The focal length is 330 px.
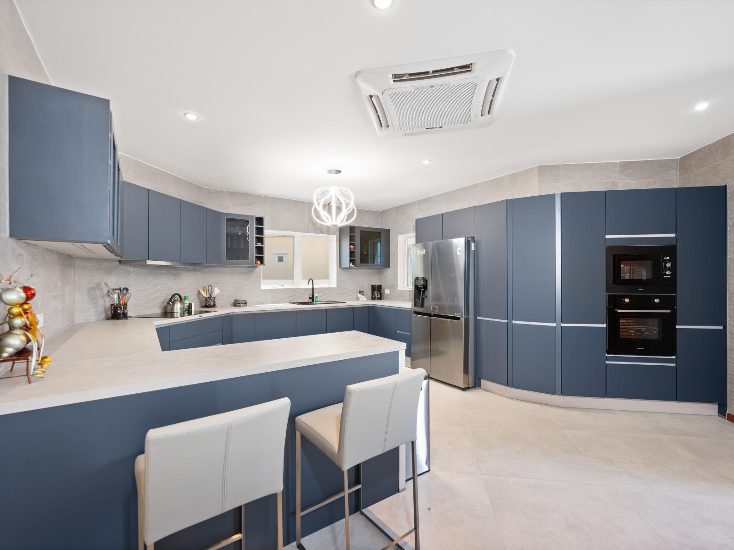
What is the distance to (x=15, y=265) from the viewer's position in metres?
1.46

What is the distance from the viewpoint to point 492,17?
1.60m

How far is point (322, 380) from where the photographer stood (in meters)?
1.69

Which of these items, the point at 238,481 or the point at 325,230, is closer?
the point at 238,481

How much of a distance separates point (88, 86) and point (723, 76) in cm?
403

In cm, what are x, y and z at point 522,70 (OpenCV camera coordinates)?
(92, -122, 199)

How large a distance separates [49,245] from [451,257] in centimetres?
346

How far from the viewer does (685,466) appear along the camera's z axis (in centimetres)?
229

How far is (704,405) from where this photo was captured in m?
3.12

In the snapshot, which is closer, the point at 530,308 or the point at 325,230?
the point at 530,308

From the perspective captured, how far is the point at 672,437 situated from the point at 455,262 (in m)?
2.37

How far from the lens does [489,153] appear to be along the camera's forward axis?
133 inches

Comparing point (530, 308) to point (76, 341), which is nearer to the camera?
point (76, 341)

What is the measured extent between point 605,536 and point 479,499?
610mm

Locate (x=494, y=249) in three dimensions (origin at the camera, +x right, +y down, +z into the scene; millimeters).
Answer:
(1431, -290, 3750)

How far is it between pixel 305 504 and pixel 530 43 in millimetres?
2625

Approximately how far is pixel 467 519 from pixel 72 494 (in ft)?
5.83

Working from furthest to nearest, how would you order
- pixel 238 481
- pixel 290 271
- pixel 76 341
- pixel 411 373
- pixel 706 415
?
pixel 290 271 → pixel 706 415 → pixel 76 341 → pixel 411 373 → pixel 238 481

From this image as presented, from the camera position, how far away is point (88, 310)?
10.3 feet

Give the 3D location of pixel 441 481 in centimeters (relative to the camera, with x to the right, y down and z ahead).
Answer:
(48, 133, 214)

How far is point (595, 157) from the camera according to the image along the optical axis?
352cm

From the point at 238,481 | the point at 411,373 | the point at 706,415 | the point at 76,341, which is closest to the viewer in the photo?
the point at 238,481

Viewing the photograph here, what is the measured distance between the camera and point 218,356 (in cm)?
156
